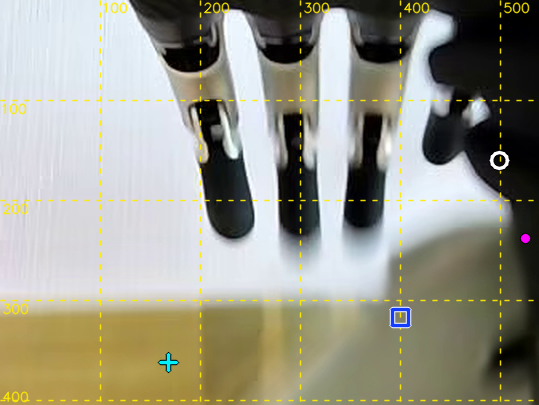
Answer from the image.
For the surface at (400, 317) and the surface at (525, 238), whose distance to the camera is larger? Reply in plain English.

Between the surface at (525, 238) and the surface at (400, 317), the one that lies farther from the camera is the surface at (400, 317).

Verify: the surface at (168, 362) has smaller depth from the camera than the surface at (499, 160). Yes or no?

No.

